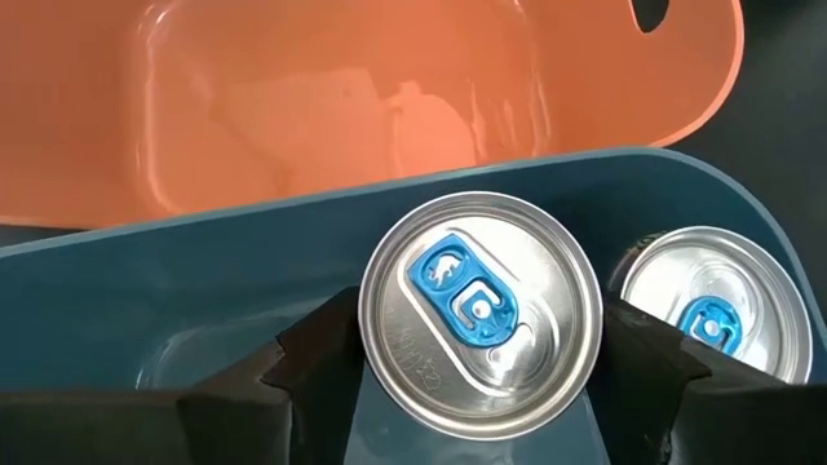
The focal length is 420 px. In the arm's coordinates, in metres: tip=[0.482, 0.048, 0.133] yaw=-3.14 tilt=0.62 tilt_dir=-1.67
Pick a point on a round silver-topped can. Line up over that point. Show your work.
Round silver-topped can: pixel (481, 310)
Where the gripper would land: (459, 304)
Gap right in the picture ≈ 0.002 m
Gap up in the picture ≈ -0.003 m
Picture right, in the arm's axes = (cos(yaw), sin(yaw)) = (cos(-3.14), sin(-3.14)) = (-1.000, -0.002)
Picture up, in the arm's axes = (-sin(yaw), cos(yaw)) = (0.002, -1.000)
Move = gap right × picture right + gap up × picture up = 0.002 × (-1.000, -0.002) + (-0.003) × (0.002, -1.000) = (-0.002, 0.003) m
New position = tip + move = (0.482, 0.048) + (-0.002, 0.003) = (0.480, 0.051) m
Length of the move = √((-0.002)² + 0.003²) = 0.004 m
Lined up before moving (within 0.02 m)? 0.004 < 0.02, so yes
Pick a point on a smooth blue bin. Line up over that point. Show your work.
Smooth blue bin: pixel (154, 291)
Where the gripper would land: (459, 304)
Gap right in the picture ≈ -0.110 m
Gap up in the picture ≈ 0.009 m
Picture right, in the arm's axes = (cos(yaw), sin(yaw)) = (cos(-3.14), sin(-3.14)) = (-1.000, -0.002)
Picture up, in the arm's axes = (-sin(yaw), cos(yaw)) = (0.002, -1.000)
Move = gap right × picture right + gap up × picture up = -0.110 × (-1.000, -0.002) + 0.009 × (0.002, -1.000) = (0.110, -0.009) m
New position = tip + move = (0.482, 0.048) + (0.110, -0.009) = (0.592, 0.039) m
Length of the move = √(0.110² + (-0.009)²) = 0.110 m
Lined up before moving (within 0.02 m)? 0.110 ≥ 0.02, so no
